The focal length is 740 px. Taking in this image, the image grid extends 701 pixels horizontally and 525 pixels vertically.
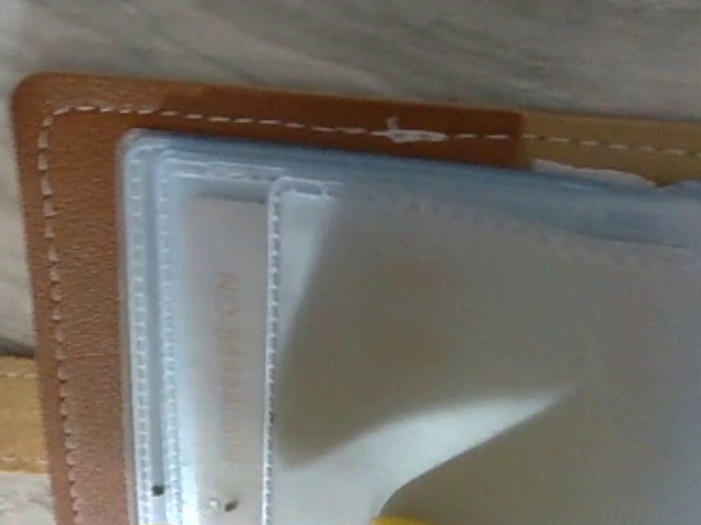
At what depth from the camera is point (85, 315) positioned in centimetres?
9.6

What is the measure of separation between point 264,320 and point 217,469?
2.5cm

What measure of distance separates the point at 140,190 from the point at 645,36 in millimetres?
57

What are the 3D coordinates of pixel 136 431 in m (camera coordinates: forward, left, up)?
(0.100, 0.030, -0.024)

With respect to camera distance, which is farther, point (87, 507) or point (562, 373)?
point (87, 507)

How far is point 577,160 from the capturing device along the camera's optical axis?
0.082m

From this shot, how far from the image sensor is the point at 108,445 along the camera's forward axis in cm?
10.3

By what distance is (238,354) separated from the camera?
0.092m

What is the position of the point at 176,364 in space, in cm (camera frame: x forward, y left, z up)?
(9.5, 2.3, -1.3)

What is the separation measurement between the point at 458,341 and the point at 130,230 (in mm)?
42

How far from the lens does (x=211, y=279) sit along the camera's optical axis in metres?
0.089

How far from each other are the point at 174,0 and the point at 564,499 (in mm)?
75

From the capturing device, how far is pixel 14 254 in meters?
0.096

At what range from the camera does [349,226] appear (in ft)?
0.275

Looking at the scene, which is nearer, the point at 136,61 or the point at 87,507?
the point at 136,61

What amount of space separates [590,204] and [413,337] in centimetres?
2.4

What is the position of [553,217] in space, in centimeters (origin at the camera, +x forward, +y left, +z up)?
(8.2, -2.1, 0.5)

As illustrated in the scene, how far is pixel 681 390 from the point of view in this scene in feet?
0.285

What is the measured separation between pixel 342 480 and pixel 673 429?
0.040 m

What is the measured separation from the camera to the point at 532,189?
82 millimetres

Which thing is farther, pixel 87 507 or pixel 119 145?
pixel 87 507
